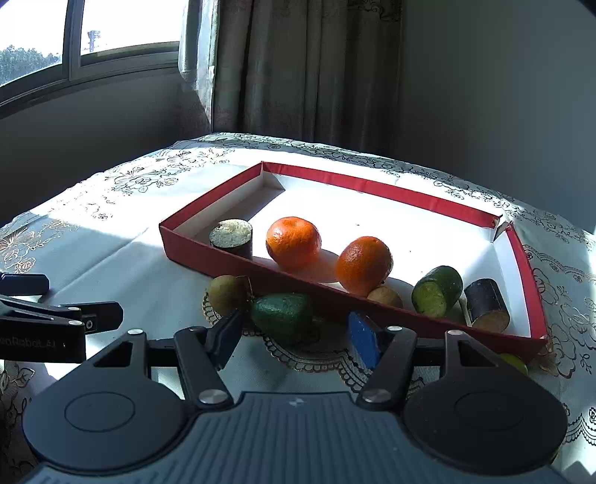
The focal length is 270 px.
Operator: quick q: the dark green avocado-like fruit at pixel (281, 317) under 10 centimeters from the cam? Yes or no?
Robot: No.
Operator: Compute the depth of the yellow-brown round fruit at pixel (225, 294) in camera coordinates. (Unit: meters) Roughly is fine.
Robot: 0.17 meters.
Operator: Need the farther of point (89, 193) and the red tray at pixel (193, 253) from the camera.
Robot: Point (89, 193).
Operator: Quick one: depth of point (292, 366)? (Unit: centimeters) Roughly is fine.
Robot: 16 centimeters.
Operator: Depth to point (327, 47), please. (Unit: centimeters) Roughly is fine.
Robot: 75 centimeters.
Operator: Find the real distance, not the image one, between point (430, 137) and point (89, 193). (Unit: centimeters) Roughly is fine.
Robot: 122 centimeters.
